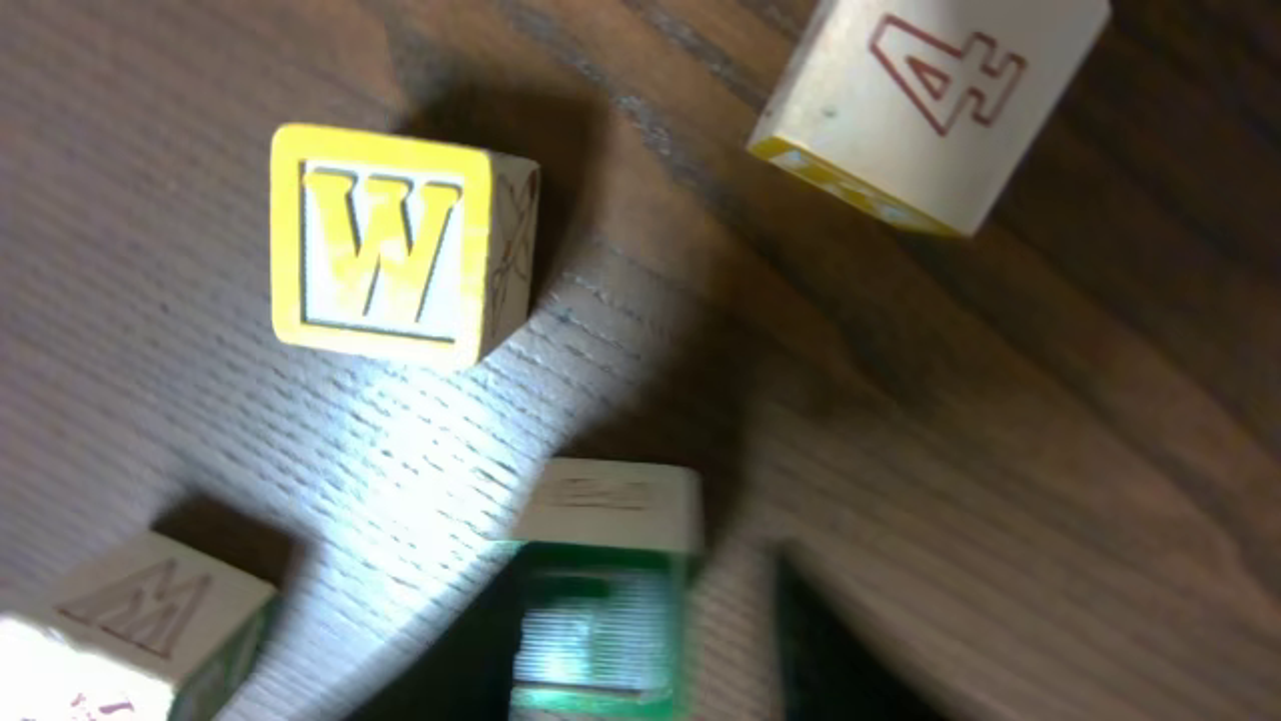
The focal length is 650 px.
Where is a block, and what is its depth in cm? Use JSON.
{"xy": [403, 211], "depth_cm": 8.5}
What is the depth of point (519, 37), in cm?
10.6
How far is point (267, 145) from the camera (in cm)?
11.4
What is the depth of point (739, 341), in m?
0.117
